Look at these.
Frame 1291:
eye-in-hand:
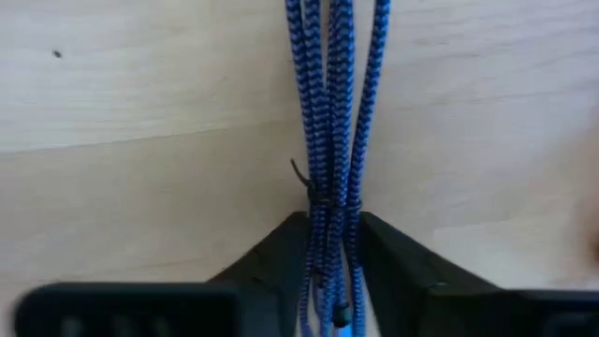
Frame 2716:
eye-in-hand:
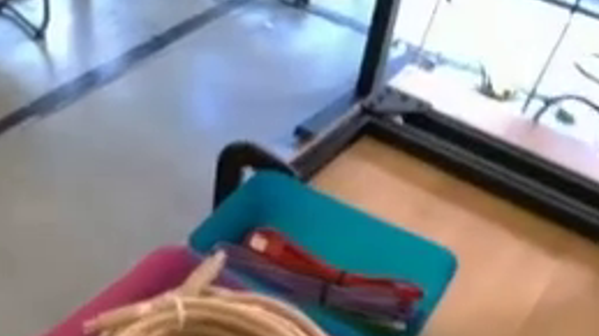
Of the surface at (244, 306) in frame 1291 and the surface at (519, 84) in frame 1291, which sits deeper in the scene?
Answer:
surface at (519, 84) in frame 1291
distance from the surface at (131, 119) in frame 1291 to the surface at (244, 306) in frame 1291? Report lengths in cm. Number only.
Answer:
8.1
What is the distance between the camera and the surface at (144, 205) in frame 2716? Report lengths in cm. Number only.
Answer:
198.2
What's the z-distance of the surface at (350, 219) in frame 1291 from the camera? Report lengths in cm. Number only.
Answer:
9.5
